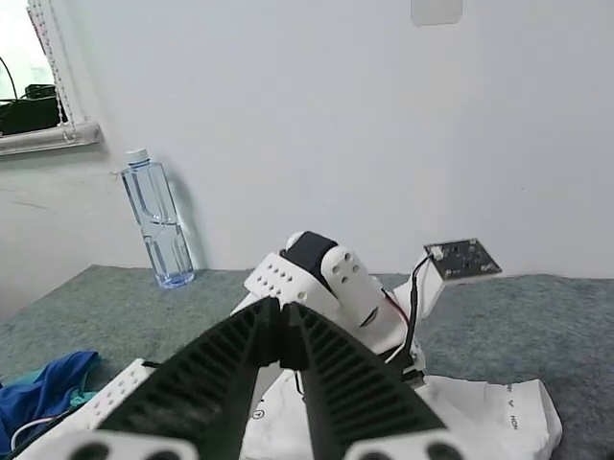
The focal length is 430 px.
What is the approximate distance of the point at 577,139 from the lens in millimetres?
513

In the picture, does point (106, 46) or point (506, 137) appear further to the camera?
point (106, 46)

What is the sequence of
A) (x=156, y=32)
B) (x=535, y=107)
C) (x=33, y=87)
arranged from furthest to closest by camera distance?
(x=33, y=87) > (x=156, y=32) > (x=535, y=107)

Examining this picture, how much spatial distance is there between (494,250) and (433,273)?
14.38 inches

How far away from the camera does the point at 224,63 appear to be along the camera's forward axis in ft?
2.020

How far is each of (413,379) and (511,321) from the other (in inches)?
9.70

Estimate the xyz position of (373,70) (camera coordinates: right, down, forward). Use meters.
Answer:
(0.074, -0.205, 0.556)

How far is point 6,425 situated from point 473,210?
0.579m

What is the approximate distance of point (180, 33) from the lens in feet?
2.032

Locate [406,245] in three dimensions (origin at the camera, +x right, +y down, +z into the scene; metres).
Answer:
(0.133, 0.023, 0.639)

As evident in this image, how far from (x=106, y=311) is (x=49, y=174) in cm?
32.0

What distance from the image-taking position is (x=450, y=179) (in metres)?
0.580

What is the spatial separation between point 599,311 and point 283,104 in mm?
472

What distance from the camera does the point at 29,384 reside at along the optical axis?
0.469 meters

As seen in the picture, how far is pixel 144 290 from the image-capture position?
0.731 metres

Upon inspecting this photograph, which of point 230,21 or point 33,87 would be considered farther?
point 33,87

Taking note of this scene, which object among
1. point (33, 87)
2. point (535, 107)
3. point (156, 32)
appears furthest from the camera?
point (33, 87)

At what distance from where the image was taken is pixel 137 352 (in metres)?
0.565

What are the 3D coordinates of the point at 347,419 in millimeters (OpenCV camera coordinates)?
(6, 38, 86)

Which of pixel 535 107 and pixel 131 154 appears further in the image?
pixel 131 154

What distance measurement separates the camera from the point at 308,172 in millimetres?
643

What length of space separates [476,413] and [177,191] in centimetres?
56.3

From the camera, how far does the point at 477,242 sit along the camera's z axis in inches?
11.53
